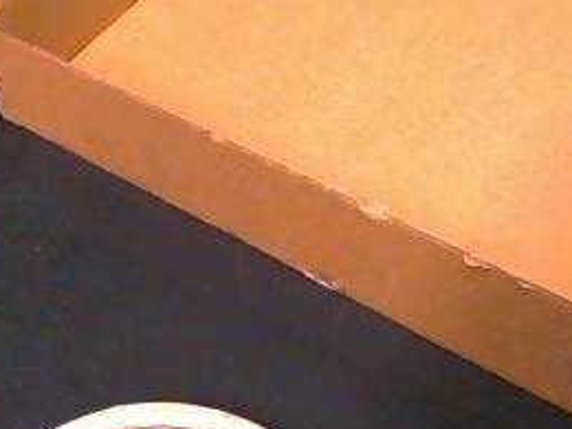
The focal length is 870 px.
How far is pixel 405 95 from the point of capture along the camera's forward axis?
0.271 metres

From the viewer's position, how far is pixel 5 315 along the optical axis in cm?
21.9

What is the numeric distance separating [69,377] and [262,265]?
0.192 feet

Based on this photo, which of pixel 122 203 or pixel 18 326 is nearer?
pixel 18 326

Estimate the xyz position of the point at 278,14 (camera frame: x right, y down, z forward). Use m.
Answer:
(-0.003, -0.066, 0.295)

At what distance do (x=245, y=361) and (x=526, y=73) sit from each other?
0.133 metres

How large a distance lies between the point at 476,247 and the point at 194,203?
0.076 m

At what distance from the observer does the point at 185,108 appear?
10.52 inches

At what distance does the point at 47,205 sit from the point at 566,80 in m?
0.162

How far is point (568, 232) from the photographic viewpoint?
239mm

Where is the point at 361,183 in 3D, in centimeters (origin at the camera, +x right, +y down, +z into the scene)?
(2.1, -0.8, 24.9)

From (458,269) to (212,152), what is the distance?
66 mm

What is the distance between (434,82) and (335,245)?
0.086m

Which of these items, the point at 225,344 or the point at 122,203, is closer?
the point at 225,344

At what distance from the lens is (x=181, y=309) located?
8.74 inches

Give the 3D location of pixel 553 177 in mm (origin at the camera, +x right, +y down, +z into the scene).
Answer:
(75, -10, 252)

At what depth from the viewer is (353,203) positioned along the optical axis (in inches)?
7.80

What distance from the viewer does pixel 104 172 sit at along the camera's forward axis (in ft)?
0.825

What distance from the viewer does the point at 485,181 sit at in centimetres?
25.0

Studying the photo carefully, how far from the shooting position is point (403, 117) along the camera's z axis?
0.266 meters
